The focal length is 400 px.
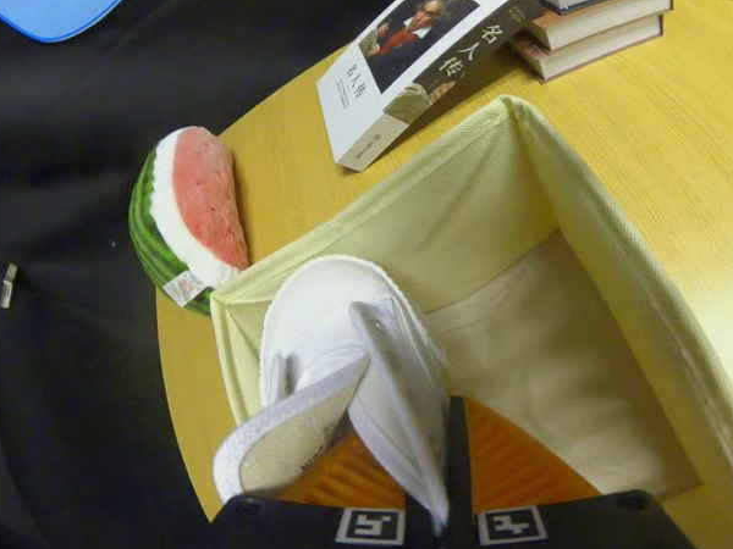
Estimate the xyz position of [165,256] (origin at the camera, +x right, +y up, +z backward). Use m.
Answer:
(-0.224, 0.018, -0.404)

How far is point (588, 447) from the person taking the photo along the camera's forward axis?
23.8 cm

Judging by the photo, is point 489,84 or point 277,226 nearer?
point 489,84

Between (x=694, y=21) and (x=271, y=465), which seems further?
(x=694, y=21)

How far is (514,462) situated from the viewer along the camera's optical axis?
9.0 cm

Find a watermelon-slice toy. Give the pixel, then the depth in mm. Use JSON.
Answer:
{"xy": [187, 214], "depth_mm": 399}

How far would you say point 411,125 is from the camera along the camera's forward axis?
394 mm

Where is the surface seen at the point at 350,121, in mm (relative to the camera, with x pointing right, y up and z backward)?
(-22, 175, -376)

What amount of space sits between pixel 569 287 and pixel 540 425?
12.4cm

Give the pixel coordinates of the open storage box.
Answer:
(627, 281)

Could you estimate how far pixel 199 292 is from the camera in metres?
0.410

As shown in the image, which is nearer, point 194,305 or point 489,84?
point 489,84

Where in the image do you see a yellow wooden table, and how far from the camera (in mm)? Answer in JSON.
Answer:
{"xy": [725, 147], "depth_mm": 218}

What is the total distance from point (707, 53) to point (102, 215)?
40.67 inches

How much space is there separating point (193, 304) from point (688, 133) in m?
0.536

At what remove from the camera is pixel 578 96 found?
304 mm

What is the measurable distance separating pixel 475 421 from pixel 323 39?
0.676m

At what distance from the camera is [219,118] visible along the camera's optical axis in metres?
0.636

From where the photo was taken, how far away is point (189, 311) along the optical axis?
541mm

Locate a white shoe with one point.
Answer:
(352,366)

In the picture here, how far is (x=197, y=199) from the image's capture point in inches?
16.24
